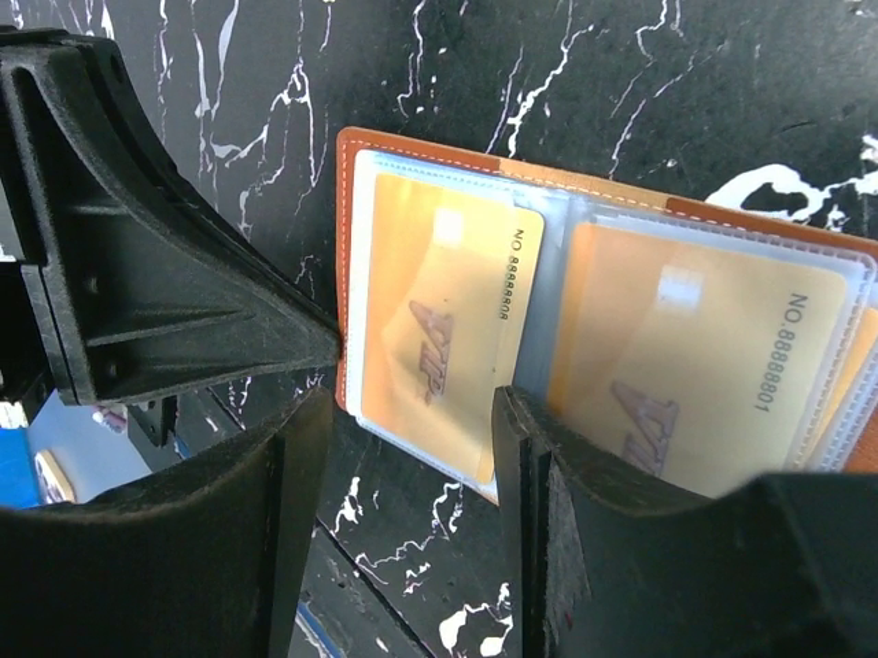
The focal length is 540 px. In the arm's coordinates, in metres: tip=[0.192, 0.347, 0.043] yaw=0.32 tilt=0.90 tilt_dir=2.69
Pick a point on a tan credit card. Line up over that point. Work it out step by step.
Tan credit card: pixel (446, 314)
Where the gripper would land: (449, 377)
Gap right in the image ≈ 0.000 m
Gap up in the image ≈ 0.020 m
Image right, in the arm's axes = (cos(yaw), sin(yaw)) = (cos(0.32), sin(0.32)) = (0.949, 0.315)
Image up, in the arm's axes = (-sin(yaw), cos(yaw)) = (-0.315, 0.949)
Move = gap right × image right + gap up × image up = 0.000 × (0.949, 0.315) + 0.020 × (-0.315, 0.949) = (-0.006, 0.019) m
New position = tip + move = (0.192, 0.347) + (-0.006, 0.019) = (0.186, 0.366) m
Distance to move = √((-0.006)² + 0.019²) = 0.01992 m
Lined up already (within 0.02 m)? 0.01992 < 0.02, so yes
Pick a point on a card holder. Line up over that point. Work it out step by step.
Card holder: pixel (672, 287)
Where the gripper would land: (449, 377)
Gap right in the image ≈ 0.061 m
Gap up in the image ≈ 0.037 m
Image right, in the arm's axes = (cos(yaw), sin(yaw)) = (cos(0.32), sin(0.32)) = (0.949, 0.315)
Image up, in the arm's axes = (-sin(yaw), cos(yaw)) = (-0.315, 0.949)
Move = gap right × image right + gap up × image up = 0.061 × (0.949, 0.315) + 0.037 × (-0.315, 0.949) = (0.046, 0.054) m
New position = tip + move = (0.192, 0.347) + (0.046, 0.054) = (0.238, 0.401) m
Distance to move = √(0.046² + 0.054²) = 0.071 m
Lined up already (within 0.02 m)? 0.071 ≥ 0.02, so no
